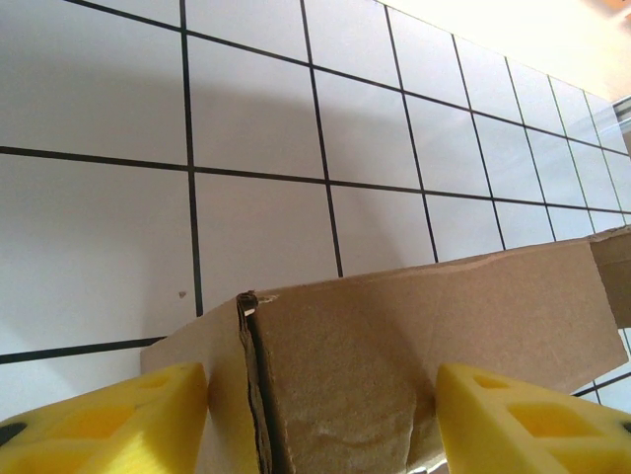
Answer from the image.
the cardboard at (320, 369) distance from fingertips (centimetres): 1.8
